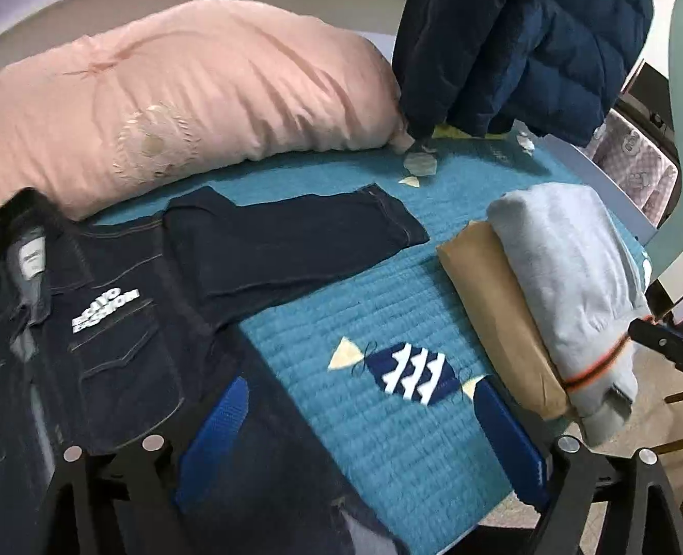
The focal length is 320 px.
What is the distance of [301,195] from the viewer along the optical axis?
446 mm

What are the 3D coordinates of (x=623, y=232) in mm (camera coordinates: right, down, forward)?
(760, -136, 598)

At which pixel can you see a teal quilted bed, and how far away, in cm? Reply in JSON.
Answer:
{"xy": [413, 450], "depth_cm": 25.7}

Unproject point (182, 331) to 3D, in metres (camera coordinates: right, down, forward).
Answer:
(-0.161, 0.052, 0.287)

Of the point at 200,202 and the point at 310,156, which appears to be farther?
the point at 310,156

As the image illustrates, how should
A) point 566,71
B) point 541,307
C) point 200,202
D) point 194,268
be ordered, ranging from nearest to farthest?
point 541,307 → point 194,268 → point 200,202 → point 566,71

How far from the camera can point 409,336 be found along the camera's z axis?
0.336m

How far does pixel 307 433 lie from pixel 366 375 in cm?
8.4

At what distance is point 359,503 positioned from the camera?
0.216 meters

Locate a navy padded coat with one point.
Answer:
(531, 37)

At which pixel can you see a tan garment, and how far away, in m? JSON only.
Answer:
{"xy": [501, 316], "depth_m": 0.312}

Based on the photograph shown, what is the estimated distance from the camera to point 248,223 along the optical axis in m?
0.378

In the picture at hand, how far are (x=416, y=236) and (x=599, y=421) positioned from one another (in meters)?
0.339

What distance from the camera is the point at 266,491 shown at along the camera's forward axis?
213mm

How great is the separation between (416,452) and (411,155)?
530 mm

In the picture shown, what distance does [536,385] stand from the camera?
275mm

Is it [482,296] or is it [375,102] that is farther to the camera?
[375,102]

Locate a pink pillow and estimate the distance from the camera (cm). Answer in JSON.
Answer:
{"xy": [155, 99], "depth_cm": 30.9}

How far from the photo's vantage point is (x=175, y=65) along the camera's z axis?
0.309m

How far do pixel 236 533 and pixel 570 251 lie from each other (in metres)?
0.418

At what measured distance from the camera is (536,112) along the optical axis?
0.494 m
